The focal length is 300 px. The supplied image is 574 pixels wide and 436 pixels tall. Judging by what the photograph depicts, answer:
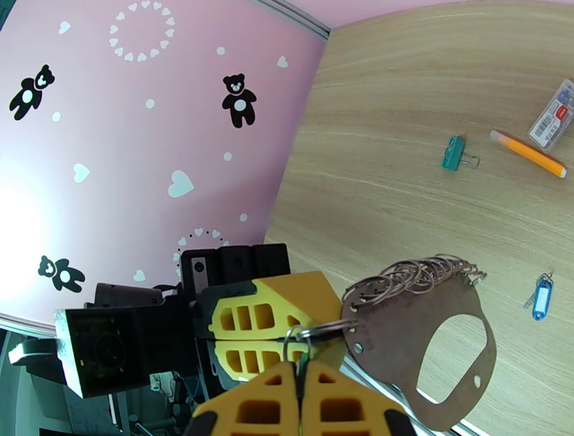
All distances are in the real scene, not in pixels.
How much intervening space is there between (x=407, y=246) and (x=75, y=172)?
743 mm

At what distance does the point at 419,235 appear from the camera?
17.49 inches

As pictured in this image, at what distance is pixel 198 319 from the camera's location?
146mm

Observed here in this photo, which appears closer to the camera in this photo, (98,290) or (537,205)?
(98,290)

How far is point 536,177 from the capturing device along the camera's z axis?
0.30 m

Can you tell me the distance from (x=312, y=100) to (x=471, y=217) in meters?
0.53

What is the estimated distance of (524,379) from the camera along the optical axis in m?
0.25

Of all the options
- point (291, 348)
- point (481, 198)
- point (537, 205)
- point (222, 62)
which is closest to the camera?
point (291, 348)

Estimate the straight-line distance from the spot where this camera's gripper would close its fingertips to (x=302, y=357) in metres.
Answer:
0.009

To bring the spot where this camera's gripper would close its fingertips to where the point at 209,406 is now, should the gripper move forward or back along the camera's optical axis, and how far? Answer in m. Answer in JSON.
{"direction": "back", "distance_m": 0.026}

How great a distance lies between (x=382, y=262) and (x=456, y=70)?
1.206 ft

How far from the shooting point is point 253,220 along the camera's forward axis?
861mm

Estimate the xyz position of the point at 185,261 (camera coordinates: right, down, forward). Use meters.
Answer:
(-0.067, 0.021, 0.172)

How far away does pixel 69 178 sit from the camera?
0.56m

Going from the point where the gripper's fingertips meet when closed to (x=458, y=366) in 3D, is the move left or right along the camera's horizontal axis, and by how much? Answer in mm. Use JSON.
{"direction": "right", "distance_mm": 225}

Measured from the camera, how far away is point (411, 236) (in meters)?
0.46

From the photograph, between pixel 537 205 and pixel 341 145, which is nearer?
pixel 537 205

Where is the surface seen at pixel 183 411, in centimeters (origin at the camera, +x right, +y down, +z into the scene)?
(-108.1, 176.6, 228.2)

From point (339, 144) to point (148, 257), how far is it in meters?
0.55

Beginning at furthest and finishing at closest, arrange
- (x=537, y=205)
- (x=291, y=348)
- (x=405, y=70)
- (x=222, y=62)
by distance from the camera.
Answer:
(x=222, y=62), (x=405, y=70), (x=537, y=205), (x=291, y=348)

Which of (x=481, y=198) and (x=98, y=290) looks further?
(x=481, y=198)

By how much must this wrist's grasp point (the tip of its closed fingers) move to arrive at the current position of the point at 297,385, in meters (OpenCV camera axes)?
(-0.002, -0.005, -0.015)

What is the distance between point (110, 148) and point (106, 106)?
0.352 feet

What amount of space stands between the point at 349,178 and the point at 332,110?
195mm

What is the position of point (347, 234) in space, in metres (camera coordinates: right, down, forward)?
(0.096, 0.015, 0.569)

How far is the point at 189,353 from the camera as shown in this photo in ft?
0.53

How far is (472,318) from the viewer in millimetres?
344
